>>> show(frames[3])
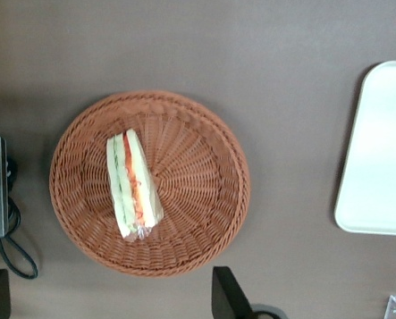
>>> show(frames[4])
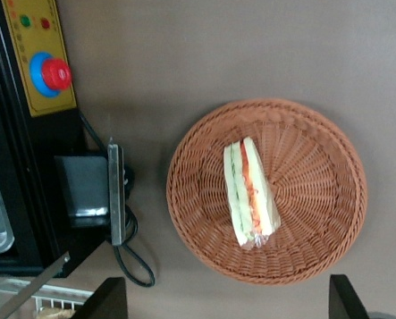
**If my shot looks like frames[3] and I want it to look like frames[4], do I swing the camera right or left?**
left

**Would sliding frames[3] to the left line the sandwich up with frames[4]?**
no

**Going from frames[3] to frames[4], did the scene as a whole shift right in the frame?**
yes

